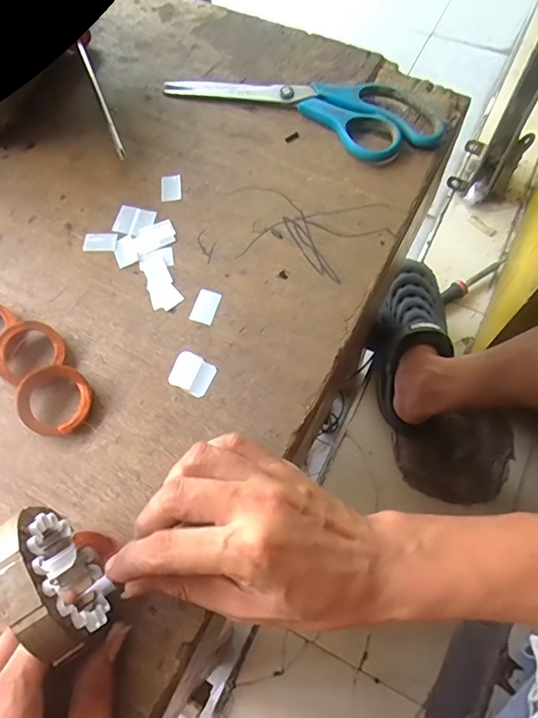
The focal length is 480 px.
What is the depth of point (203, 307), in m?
0.34
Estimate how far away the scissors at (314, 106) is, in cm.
39.8
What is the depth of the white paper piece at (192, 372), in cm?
32.2
